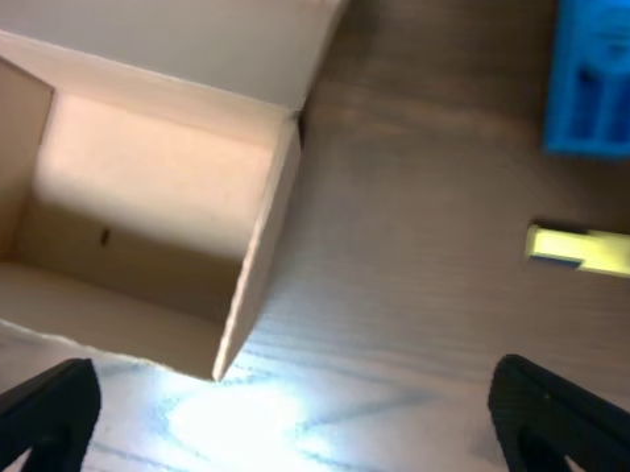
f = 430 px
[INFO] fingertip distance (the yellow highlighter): 27 cm
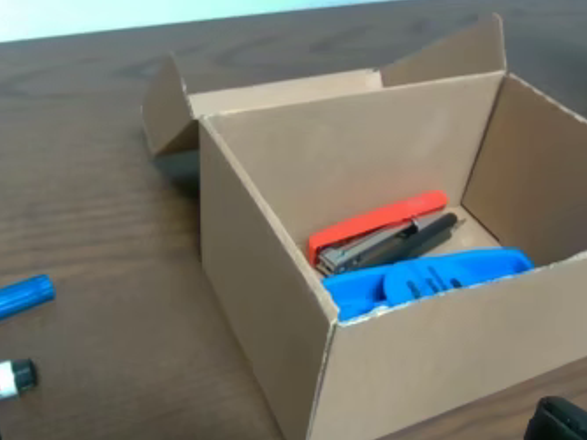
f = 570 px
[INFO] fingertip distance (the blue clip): 20 cm
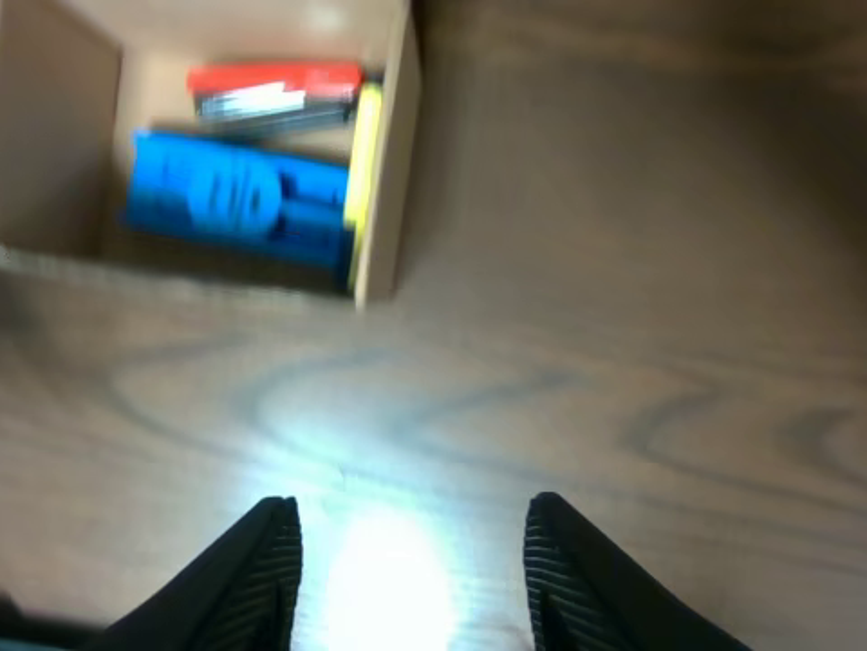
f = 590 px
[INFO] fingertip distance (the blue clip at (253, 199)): 27 cm
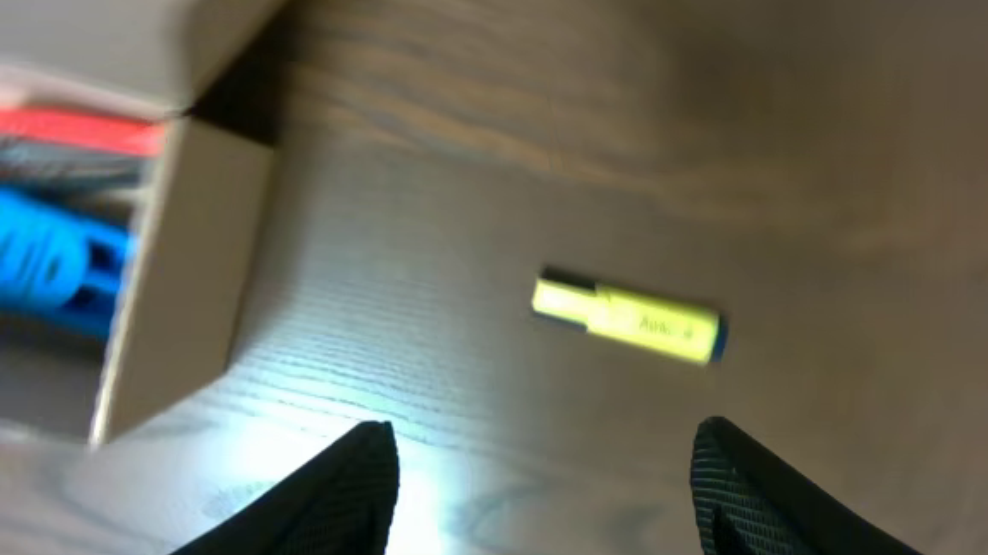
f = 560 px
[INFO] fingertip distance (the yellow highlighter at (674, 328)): 24 cm
